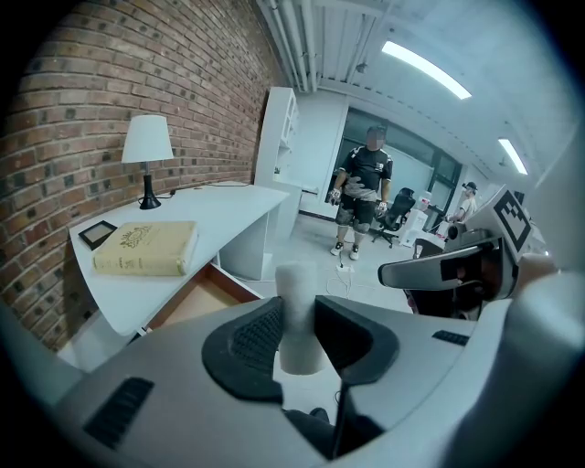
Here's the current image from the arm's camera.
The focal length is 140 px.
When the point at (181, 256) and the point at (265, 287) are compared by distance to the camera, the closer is the point at (181, 256).
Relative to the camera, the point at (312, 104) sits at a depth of eighty-six inches.
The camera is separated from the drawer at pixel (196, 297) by sixteen inches.
